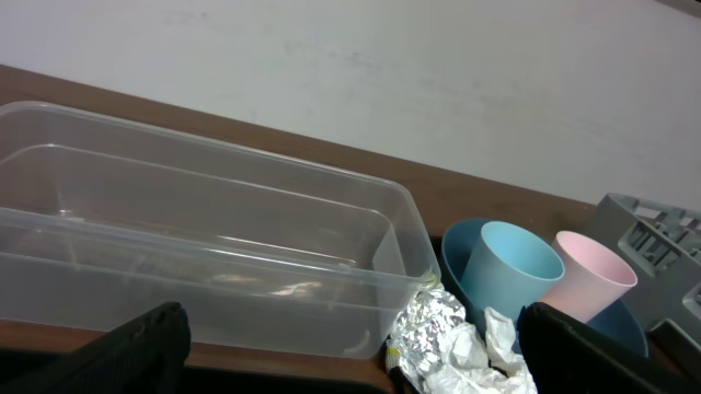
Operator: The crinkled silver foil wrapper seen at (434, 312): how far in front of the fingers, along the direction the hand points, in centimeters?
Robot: 14.8 centimeters
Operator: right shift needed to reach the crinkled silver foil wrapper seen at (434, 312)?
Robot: yes
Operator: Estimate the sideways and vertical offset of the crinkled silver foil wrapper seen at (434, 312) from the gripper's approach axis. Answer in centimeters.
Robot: right: 6.7 centimeters and down: 13.9 centimeters
